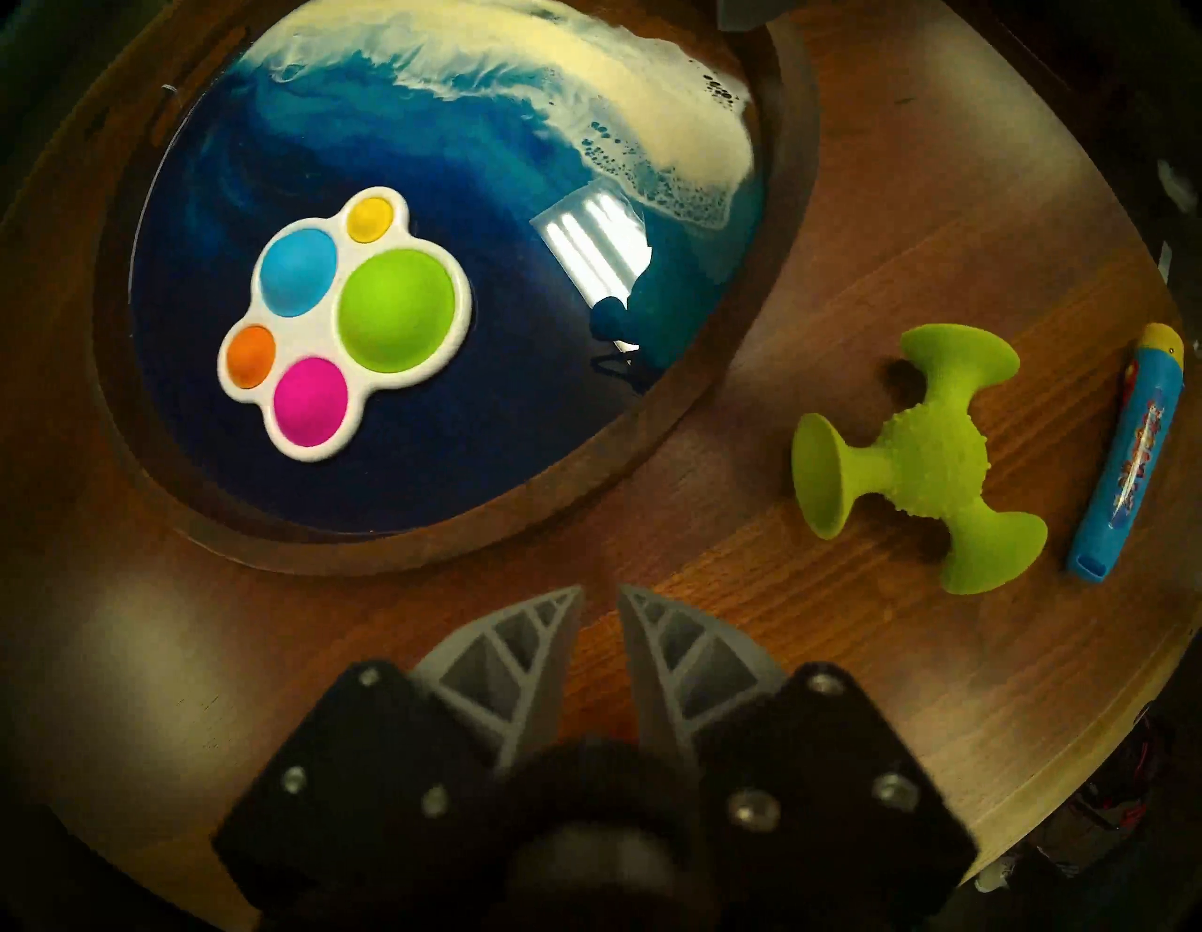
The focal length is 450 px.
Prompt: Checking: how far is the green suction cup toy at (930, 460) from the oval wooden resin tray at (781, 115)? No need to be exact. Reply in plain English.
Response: The distance is about 158 mm.

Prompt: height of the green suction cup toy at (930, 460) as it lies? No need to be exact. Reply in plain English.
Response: It stands 46 mm high.

